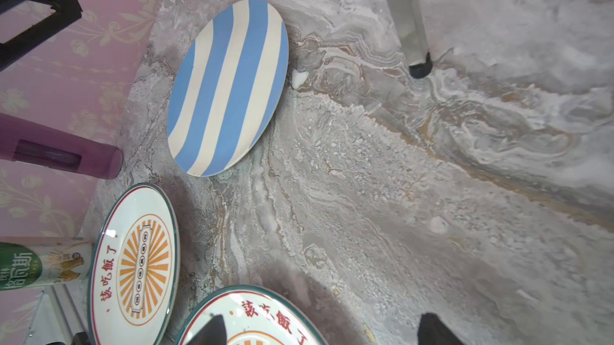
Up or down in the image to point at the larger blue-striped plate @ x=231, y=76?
up
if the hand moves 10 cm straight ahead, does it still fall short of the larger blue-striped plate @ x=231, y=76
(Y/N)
Y
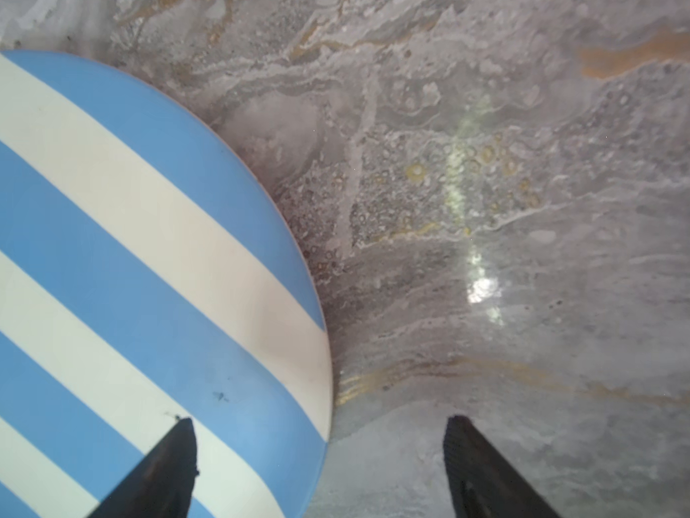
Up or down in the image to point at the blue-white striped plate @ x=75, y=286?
up
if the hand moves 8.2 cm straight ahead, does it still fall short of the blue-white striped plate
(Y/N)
N
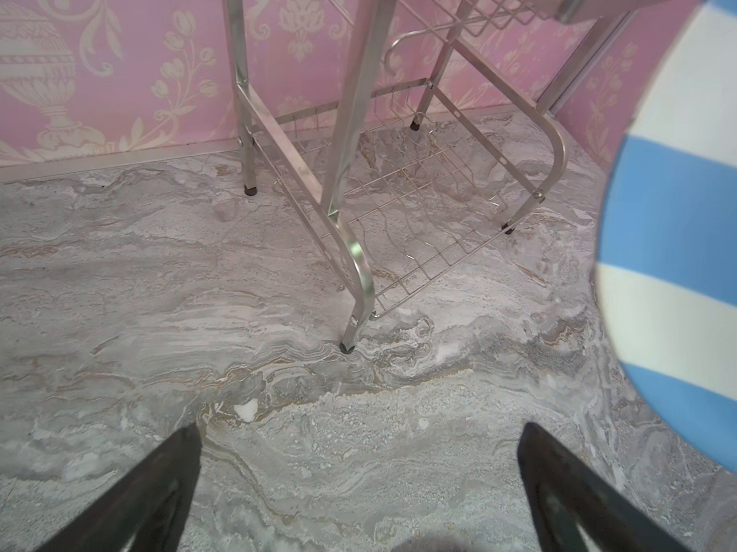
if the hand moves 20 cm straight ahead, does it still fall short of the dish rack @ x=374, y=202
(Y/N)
Y
